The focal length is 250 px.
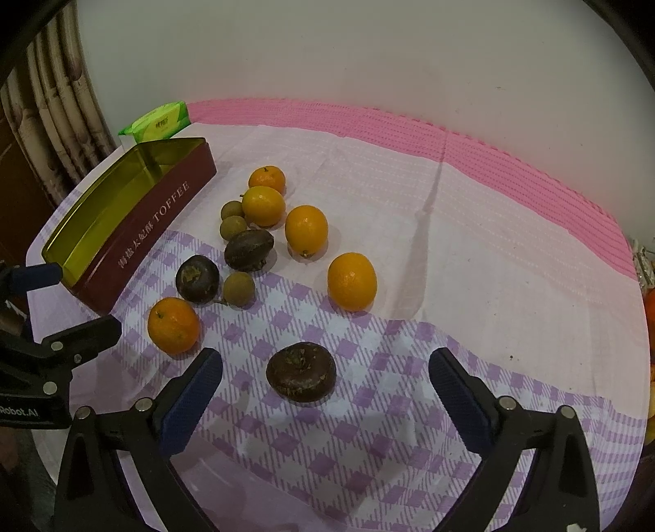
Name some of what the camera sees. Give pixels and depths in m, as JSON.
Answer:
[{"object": "dark brown round fruit", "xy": [301, 371], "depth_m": 0.133}, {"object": "counter", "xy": [369, 430], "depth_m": 0.132}]

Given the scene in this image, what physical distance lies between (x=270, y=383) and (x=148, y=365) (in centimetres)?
10.6

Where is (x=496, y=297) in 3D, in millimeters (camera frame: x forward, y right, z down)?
(185, 151, 17)

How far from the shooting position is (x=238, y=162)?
0.296m

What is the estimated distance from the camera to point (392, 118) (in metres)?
0.367

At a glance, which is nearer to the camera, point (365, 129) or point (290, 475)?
point (290, 475)

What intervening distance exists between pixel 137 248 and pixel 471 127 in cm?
52.6

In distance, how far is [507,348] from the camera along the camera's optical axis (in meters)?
0.160

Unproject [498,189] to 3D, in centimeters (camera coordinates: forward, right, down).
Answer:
(27.5, 24.0, -12.2)

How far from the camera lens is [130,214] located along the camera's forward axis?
0.595ft

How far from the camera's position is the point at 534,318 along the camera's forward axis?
0.171m

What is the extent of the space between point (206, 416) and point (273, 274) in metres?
0.121

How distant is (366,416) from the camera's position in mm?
138

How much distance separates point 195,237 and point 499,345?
288 millimetres

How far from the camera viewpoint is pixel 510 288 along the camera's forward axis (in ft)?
0.620

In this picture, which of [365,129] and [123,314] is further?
[365,129]

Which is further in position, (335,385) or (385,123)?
(385,123)

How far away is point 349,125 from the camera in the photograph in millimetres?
351
